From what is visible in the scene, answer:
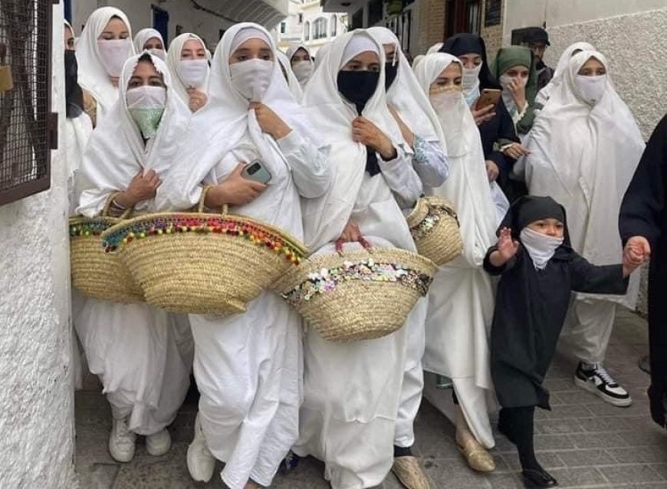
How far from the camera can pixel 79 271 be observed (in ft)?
9.16

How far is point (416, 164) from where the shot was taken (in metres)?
2.91

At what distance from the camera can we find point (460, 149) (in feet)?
10.5

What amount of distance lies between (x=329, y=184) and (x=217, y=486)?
133 centimetres

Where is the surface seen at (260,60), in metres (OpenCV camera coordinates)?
(-0.26, -0.66, 2.54)

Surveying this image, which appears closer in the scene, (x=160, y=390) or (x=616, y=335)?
(x=160, y=390)

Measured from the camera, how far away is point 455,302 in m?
3.24

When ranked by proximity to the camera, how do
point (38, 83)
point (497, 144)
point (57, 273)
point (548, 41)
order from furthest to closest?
1. point (548, 41)
2. point (497, 144)
3. point (57, 273)
4. point (38, 83)

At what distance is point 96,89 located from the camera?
3717 mm

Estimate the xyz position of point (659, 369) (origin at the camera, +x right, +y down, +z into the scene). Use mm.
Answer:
(1489, 569, 3264)

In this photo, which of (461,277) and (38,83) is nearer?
(38,83)

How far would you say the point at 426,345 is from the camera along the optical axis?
332 centimetres

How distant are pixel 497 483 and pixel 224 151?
1797mm

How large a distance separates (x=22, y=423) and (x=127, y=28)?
244 centimetres

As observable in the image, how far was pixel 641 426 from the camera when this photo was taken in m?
3.58

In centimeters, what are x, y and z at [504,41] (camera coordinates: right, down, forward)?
(201, -238, 838)

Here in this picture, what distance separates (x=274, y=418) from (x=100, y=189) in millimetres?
1108

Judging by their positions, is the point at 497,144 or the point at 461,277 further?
the point at 497,144

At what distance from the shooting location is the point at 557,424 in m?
3.58

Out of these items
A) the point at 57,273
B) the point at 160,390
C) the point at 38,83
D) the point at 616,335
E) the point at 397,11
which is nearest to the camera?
the point at 38,83

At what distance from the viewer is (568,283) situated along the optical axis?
304 centimetres

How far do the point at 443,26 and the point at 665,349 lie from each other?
978 cm

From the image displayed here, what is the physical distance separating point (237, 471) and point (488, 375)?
3.91 ft
